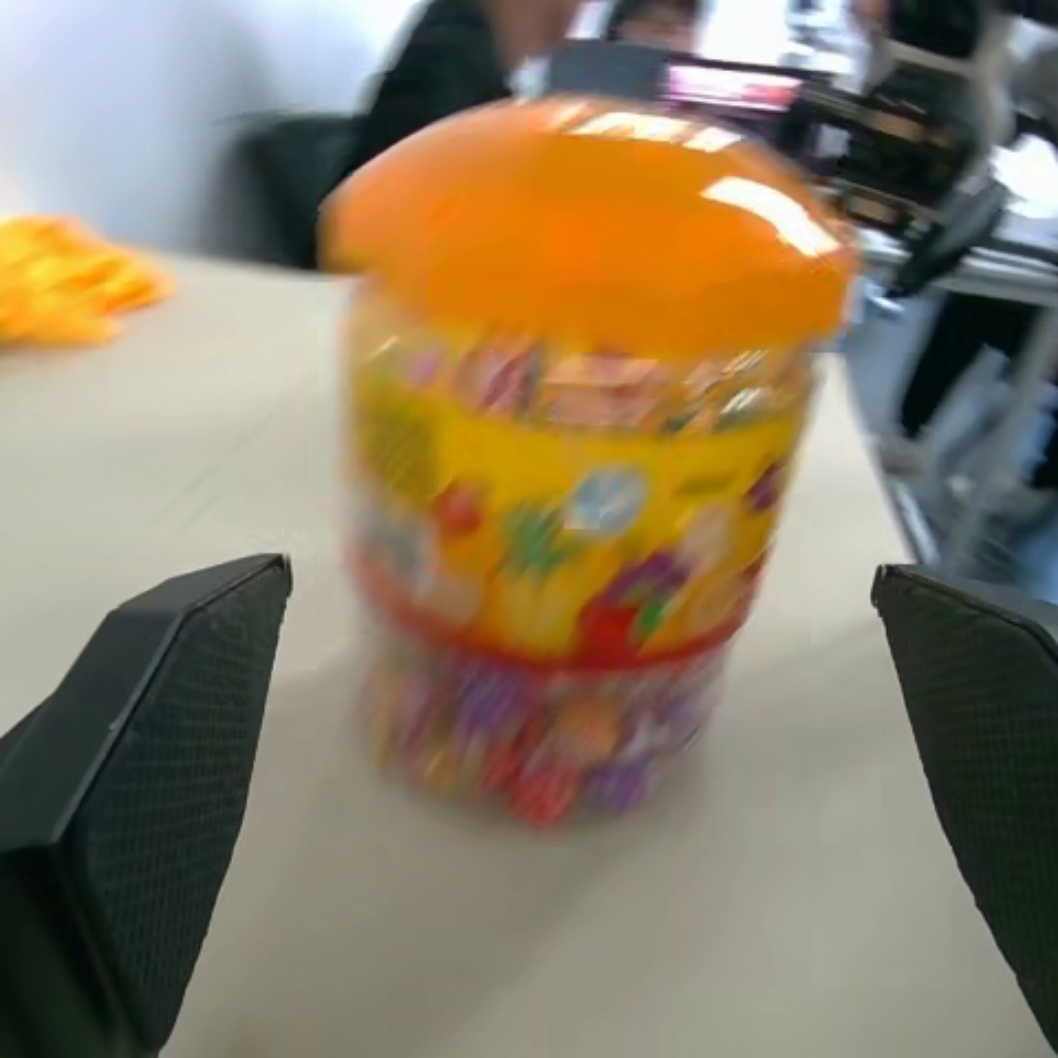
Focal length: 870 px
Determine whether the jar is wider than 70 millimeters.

yes

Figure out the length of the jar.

~213 millimeters

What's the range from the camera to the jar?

~203 millimeters

